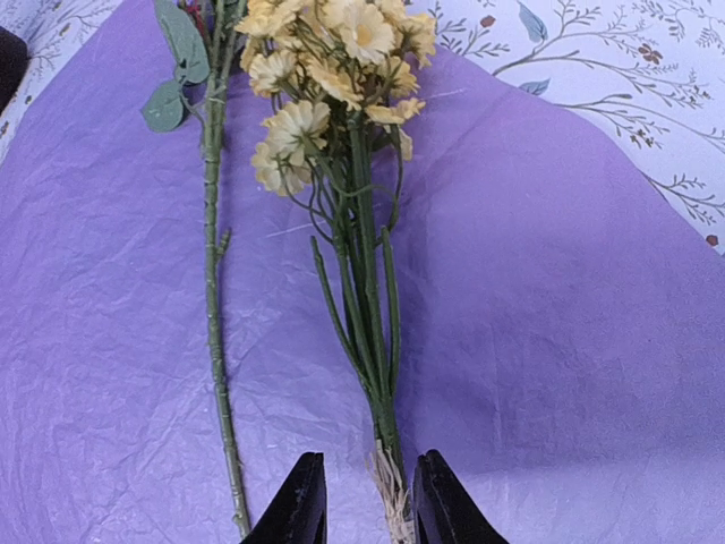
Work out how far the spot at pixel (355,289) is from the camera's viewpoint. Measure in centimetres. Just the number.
13.3
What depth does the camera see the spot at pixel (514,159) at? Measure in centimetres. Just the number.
14.4
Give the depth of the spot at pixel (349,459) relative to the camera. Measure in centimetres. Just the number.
13.7
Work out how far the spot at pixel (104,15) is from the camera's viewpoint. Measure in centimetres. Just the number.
21.6
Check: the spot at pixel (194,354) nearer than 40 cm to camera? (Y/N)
Y
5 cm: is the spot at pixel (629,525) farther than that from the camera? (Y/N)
Y
